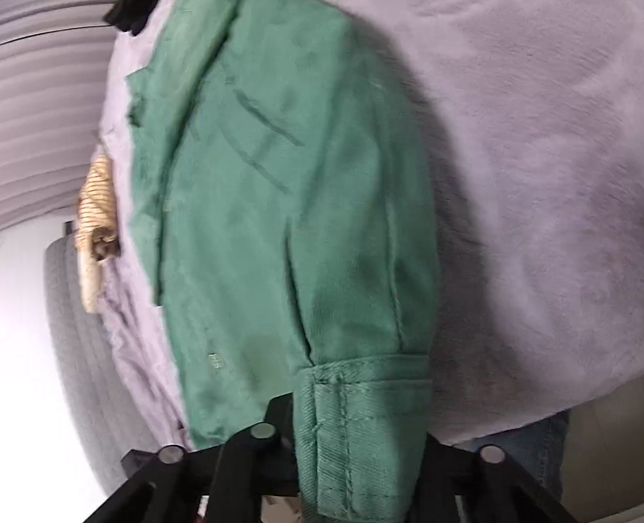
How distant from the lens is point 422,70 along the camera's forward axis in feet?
0.280

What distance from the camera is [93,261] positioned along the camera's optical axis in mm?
1081

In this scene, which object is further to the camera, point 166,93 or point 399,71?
point 166,93

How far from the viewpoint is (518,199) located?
73 mm

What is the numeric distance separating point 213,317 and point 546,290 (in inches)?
8.65

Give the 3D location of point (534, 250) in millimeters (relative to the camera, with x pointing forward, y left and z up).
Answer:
(71, -61, 5)

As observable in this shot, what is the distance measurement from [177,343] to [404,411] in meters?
0.428

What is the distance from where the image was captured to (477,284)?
86mm

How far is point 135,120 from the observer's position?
1.396ft

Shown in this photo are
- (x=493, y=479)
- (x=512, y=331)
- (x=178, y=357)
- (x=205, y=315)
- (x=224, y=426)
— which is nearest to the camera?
(x=493, y=479)

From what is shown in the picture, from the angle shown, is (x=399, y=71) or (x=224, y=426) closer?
(x=399, y=71)

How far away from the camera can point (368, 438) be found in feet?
0.198

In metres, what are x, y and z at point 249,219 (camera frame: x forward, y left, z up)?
(0.156, 0.038, 0.023)

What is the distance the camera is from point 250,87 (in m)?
0.144

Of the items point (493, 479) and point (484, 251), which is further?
point (484, 251)

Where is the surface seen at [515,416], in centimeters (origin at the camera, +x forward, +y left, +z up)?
(8.1, -6.9, -5.3)

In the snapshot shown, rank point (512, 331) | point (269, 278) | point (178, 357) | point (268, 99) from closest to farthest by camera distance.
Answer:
point (512, 331)
point (268, 99)
point (269, 278)
point (178, 357)

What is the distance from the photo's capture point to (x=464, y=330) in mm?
91

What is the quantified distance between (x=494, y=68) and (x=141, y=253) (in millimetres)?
604

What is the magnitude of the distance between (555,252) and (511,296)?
0.020 m

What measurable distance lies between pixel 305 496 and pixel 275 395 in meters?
0.136

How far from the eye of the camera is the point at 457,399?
0.096 m

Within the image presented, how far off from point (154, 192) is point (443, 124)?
0.388m
